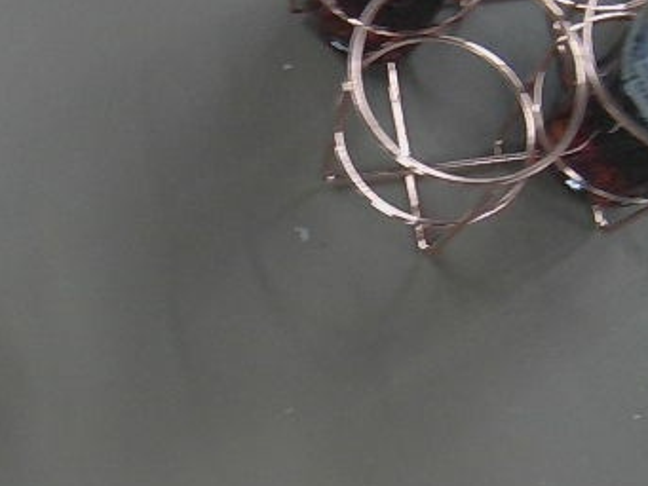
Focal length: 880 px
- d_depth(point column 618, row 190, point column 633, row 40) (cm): 6
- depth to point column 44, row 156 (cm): 43
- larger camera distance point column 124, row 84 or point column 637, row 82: point column 124, row 84
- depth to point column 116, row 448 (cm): 40
